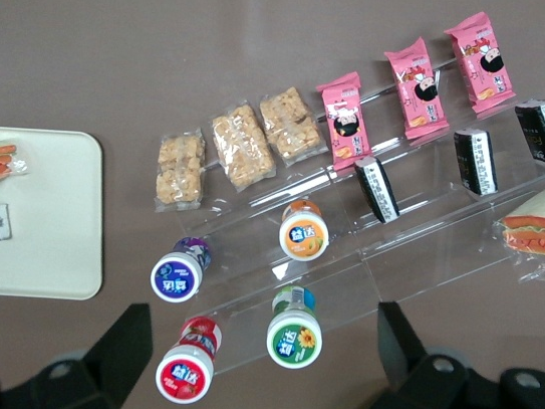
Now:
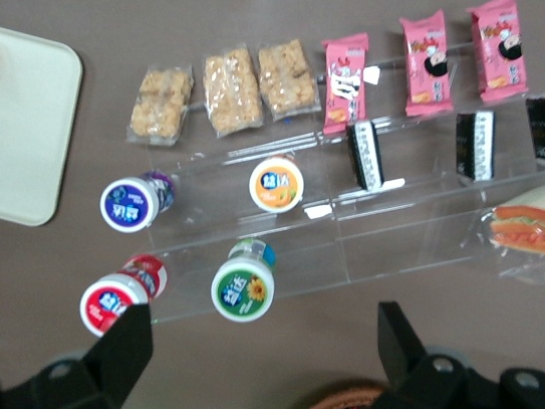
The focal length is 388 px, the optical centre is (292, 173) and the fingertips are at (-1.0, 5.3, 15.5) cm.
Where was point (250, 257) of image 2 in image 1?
[294, 310]
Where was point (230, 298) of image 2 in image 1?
[285, 350]
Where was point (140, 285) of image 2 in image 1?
[203, 352]
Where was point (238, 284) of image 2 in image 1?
[290, 337]
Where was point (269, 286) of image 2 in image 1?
[317, 333]
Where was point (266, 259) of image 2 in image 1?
[307, 303]
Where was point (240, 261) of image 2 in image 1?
[287, 316]
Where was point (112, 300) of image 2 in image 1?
[183, 371]
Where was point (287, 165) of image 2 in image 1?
[310, 217]
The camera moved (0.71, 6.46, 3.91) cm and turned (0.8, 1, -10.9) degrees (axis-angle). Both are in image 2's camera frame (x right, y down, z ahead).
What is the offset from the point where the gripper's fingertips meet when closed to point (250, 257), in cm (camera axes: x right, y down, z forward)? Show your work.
Same point in image 1: (294, 310)
Lens distortion: small
With the camera's turn undone = (294, 310) rotated by (-0.8, -1, 10.9) degrees = (261, 313)
Shift in y = 313 − 257 = 56 px
Pixels from centre = 313 − 173 = 140 px
Depth = (focal length × move down − pixels from centre × move ahead) ÷ shift = (388 × 6.46 − 140 × 3.91) ÷ 56 = (2506.48 − 547.4) ÷ 56 = 1959.08 ÷ 56 = 35.0 cm
Right of the camera = (x − centre x) × depth ÷ focal length = (250 − 292) × 35.0 ÷ 388 = -3.8 cm
Down from the camera = (y − centre y) × depth ÷ focal length = (257 − 173) × 35.0 ÷ 388 = 7.6 cm
From the fingertips = (right, down, depth) − fingertips = (-3.8, 7.6, 35.0) − (-1.0, 5.3, 15.5) = (-2.8, 2.3, 19.5) cm
Is that point where the fingertips would close? no
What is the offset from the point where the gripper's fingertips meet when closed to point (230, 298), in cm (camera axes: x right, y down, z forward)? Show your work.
Same point in image 1: (285, 350)
Lens distortion: small
With the camera's turn undone = (285, 350) rotated by (-0.8, -1, 10.9) degrees = (244, 352)
Shift in y = 352 − 298 = 54 px
Pixels from centre = 352 − 173 = 179 px
Depth = (focal length × move down − pixels from centre × move ahead) ÷ shift = (388 × 6.46 − 179 × 3.91) ÷ 54 = (2506.48 − 699.89) ÷ 54 = 1806.59 ÷ 54 = 33.5 cm
Right of the camera = (x − centre x) × depth ÷ focal length = (230 − 292) × 33.5 ÷ 388 = -5.4 cm
Down from the camera = (y − centre y) × depth ÷ focal length = (298 − 173) × 33.5 ÷ 388 = 10.8 cm
From the fingertips = (right, down, depth) − fingertips = (-5.4, 10.8, 33.5) − (-1.0, 5.3, 15.5) = (-4.4, 5.5, 18.0) cm
Is that point where the fingertips would close? no
